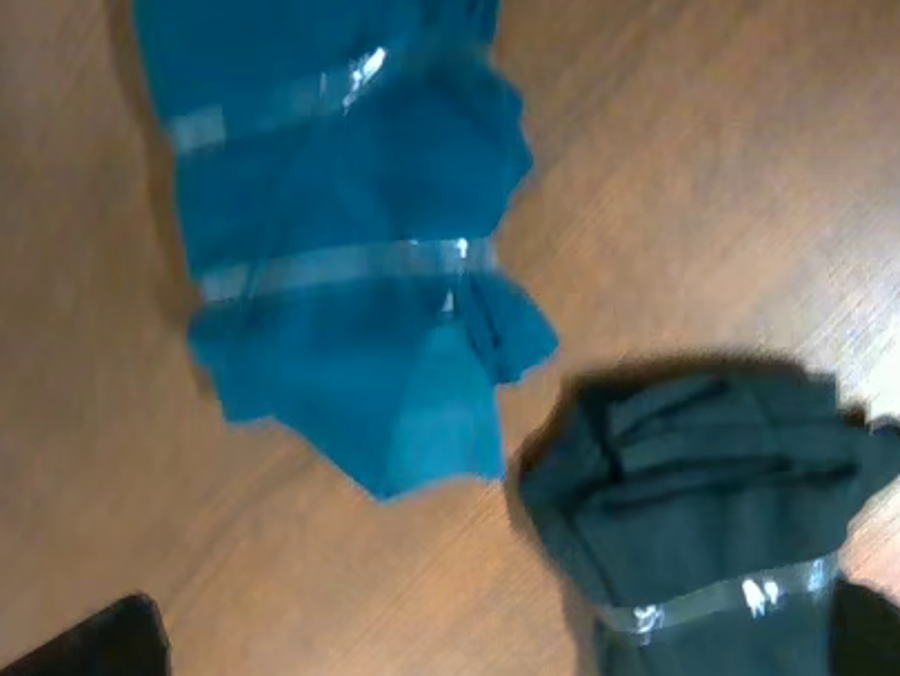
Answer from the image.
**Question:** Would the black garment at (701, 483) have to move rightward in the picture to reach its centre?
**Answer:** no

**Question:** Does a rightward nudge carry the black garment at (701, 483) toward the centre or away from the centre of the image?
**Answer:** away from the centre

